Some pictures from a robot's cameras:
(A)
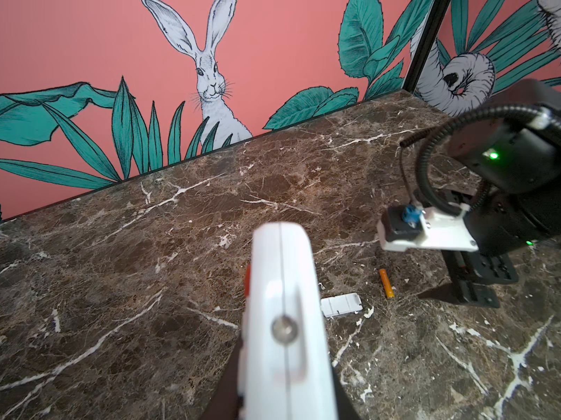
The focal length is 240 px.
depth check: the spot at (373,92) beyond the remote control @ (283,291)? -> yes
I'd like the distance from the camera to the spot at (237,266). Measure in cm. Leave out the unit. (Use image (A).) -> 40.5
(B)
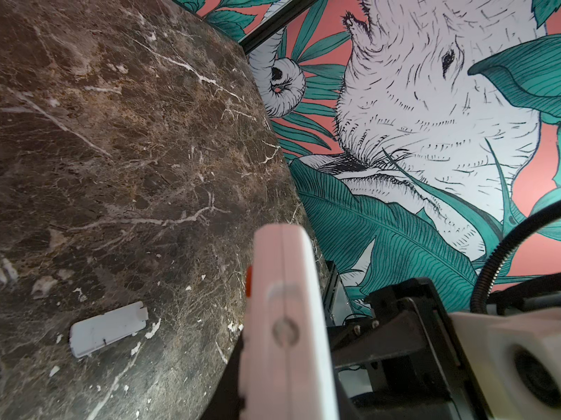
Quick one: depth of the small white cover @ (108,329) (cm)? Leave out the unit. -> 21.2
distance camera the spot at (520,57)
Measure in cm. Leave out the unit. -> 53.6
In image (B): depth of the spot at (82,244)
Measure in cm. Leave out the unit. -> 21.2
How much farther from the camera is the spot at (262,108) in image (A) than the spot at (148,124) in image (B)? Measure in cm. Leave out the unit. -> 30.6
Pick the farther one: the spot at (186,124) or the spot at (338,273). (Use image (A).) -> spot at (186,124)
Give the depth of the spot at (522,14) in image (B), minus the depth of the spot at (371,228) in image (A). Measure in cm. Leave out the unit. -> 6.8
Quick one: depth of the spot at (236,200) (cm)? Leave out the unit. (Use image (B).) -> 44.0
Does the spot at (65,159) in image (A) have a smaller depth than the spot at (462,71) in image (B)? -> yes
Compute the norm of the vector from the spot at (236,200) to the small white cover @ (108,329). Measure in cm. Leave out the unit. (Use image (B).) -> 26.7
